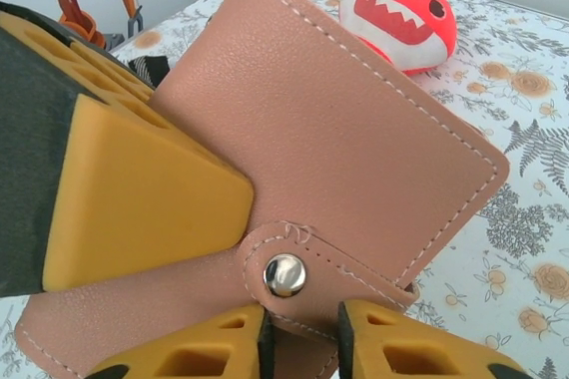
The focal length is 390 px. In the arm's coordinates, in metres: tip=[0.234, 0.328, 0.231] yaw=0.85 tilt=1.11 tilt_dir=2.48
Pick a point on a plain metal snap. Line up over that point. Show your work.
Plain metal snap: pixel (285, 275)
Where the gripper would land: (306, 322)
Error right in the image ≈ -0.002 m
Error up in the image ≈ 0.006 m
Image right, in the arm's axes = (cos(yaw), sin(yaw)) = (cos(0.85), sin(0.85)) = (0.660, 0.751)
Image up, in the arm's axes = (-sin(yaw), cos(yaw)) = (-0.751, 0.660)
Move = error right · image right + error up · image up = -0.002 · (0.660, 0.751) + 0.006 · (-0.751, 0.660) = (-0.006, 0.002) m
Goal = tip + move = (0.234, 0.328) + (-0.006, 0.002) = (0.228, 0.330) m
Length of the move = √((-0.006)² + 0.002²) = 0.006 m
Lined up before the move (within 0.02 m)? 0.006 < 0.02, so yes
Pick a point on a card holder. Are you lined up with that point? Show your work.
Card holder: pixel (323, 129)
Where the gripper would land: (306, 322)
Error right in the image ≈ 0.008 m
Error up in the image ≈ 0.030 m
Image right, in the arm's axes = (cos(yaw), sin(yaw)) = (cos(0.85), sin(0.85)) = (0.660, 0.751)
Image up, in the arm's axes = (-sin(yaw), cos(yaw)) = (-0.751, 0.660)
Move = error right · image right + error up · image up = 0.008 · (0.660, 0.751) + 0.030 · (-0.751, 0.660) = (-0.017, 0.026) m
Goal = tip + move = (0.234, 0.328) + (-0.017, 0.026) = (0.217, 0.354) m
Length of the move = √((-0.017)² + 0.026²) = 0.031 m
Lined up (within 0.02 m)? 0.031 ≥ 0.02, so no
